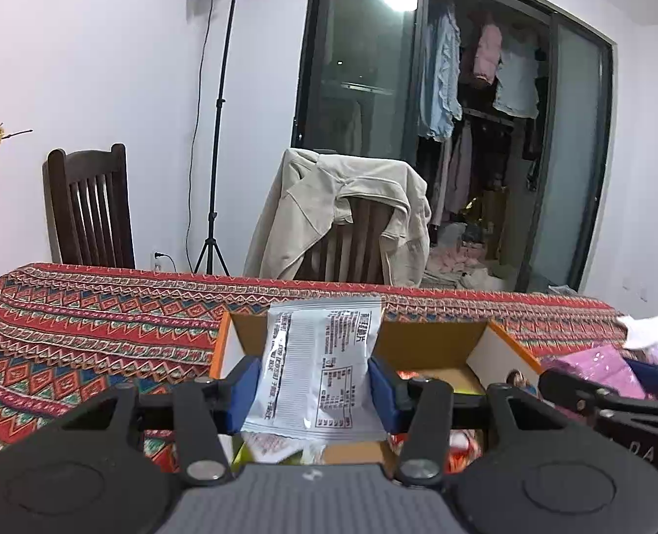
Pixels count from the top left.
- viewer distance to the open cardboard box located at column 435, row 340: 43 cm.
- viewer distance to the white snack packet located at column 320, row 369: 14 cm.
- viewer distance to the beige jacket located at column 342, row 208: 119 cm.
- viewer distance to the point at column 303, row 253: 117 cm.
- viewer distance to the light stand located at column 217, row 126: 160 cm.
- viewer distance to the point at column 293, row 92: 174 cm.
